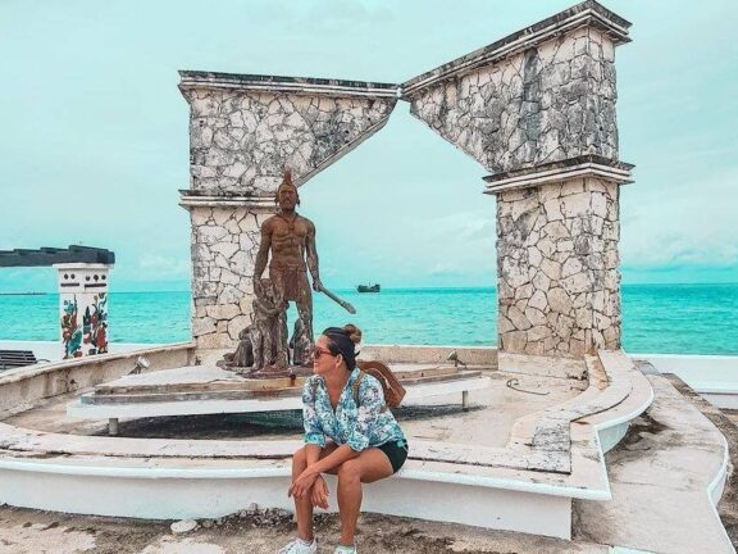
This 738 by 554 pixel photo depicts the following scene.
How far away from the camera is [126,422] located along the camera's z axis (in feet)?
19.5

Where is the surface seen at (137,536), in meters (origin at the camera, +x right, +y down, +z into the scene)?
(-1.22, 1.37, 3.06)

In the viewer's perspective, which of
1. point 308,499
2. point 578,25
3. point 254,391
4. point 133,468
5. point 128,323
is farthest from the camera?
point 128,323

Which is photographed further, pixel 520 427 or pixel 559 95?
pixel 559 95

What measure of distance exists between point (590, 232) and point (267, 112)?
642 cm

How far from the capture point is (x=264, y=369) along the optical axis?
6.05 meters

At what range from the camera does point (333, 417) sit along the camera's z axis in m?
2.98

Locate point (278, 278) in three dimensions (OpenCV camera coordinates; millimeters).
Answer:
(-1023, 22, 6503)

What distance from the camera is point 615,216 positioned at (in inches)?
337

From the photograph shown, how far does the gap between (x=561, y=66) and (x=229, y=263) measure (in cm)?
674

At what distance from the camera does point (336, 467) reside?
2.79 metres

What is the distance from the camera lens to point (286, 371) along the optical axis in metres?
6.01

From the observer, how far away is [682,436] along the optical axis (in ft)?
15.2

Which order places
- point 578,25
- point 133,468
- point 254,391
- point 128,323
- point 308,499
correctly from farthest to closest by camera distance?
point 128,323 > point 578,25 > point 254,391 > point 133,468 > point 308,499

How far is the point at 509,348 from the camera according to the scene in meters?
9.48

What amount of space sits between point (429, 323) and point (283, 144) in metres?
42.6

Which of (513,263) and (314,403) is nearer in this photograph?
(314,403)

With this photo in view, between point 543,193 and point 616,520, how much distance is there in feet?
21.5

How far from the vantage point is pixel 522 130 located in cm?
912

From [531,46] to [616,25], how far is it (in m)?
1.29

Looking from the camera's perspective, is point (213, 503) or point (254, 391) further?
point (254, 391)

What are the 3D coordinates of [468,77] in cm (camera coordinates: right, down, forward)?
(179, -358, 1005)

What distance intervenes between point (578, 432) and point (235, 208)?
27.8ft
